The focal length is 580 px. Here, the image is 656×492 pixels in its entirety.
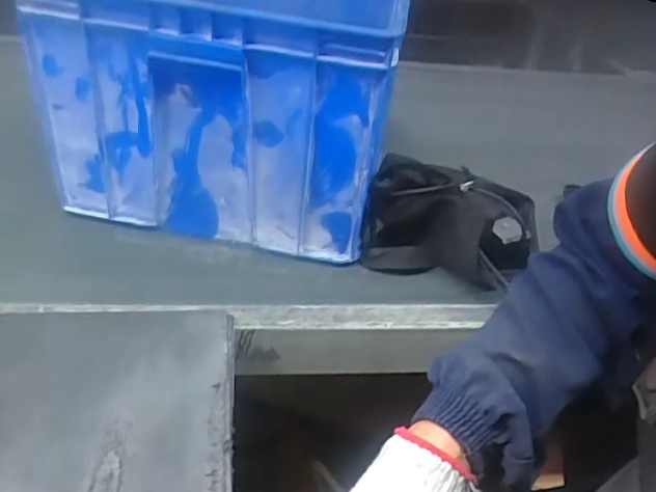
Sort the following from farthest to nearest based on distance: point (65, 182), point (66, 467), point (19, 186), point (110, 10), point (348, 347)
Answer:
point (19, 186) > point (65, 182) > point (348, 347) > point (110, 10) > point (66, 467)

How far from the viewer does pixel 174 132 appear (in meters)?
0.608

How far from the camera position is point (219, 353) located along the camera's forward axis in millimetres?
549

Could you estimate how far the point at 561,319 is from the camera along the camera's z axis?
365mm

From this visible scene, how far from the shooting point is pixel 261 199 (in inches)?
25.36

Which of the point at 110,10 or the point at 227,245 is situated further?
the point at 227,245

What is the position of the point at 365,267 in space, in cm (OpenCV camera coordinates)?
(4.4, 2.5, 67.0)

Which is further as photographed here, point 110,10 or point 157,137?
point 157,137

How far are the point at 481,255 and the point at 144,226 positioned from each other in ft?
1.287

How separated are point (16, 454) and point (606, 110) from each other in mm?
800

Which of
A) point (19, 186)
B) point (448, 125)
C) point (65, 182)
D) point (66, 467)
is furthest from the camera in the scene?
point (19, 186)

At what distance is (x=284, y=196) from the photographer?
63.7 centimetres

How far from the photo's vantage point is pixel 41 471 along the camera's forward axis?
44.7 centimetres

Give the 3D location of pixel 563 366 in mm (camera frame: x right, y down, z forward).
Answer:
(141, 73, 349)

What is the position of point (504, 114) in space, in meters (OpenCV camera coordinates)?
(0.247, -0.183, 0.808)

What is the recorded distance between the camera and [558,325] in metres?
0.362

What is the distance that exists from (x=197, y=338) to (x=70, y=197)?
0.261 m

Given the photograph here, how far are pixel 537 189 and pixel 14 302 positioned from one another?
2.188 ft

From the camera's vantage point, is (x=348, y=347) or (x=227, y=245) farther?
(x=227, y=245)

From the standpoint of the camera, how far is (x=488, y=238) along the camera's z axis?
655mm

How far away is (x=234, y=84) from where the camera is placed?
54.0 cm

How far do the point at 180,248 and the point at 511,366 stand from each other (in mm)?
442

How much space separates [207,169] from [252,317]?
170mm
